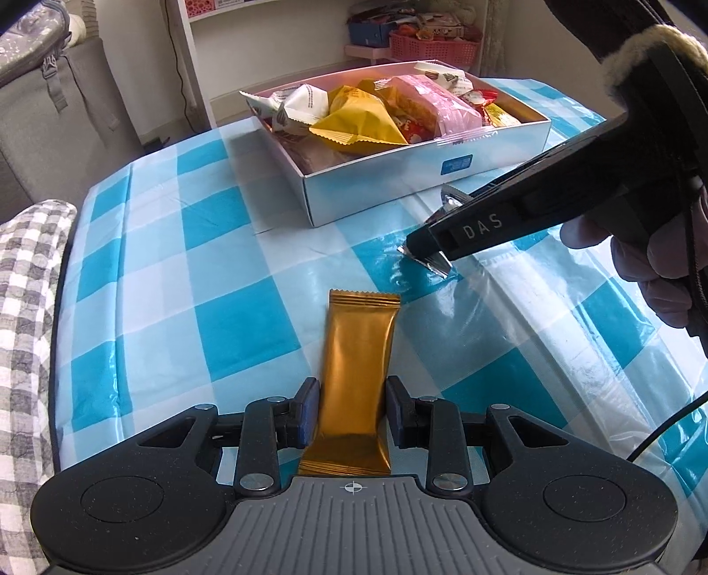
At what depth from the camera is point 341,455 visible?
0.434ft

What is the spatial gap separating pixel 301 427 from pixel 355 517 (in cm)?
5.2

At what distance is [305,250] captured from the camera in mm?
220

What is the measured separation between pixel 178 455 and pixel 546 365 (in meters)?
0.186

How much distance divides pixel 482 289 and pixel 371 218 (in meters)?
0.095

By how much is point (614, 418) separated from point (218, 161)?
0.388 m

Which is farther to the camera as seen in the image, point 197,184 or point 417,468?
point 197,184

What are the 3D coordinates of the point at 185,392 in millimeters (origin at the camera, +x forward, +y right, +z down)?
(164, -95, 49)

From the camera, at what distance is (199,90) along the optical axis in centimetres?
62.8

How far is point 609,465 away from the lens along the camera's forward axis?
0.053 meters

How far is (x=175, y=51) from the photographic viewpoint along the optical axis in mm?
649

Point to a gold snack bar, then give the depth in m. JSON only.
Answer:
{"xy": [356, 372], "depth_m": 0.152}

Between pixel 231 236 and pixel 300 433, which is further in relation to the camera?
pixel 231 236

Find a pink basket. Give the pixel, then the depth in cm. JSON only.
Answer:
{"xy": [434, 44], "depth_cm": 80.1}

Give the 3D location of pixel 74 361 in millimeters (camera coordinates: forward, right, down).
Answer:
(170, -199, 40)

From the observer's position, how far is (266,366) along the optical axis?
0.175m

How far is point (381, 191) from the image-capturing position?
0.757ft

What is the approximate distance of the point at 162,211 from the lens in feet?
0.825

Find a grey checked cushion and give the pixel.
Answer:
(22,319)

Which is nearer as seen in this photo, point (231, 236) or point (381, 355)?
point (381, 355)
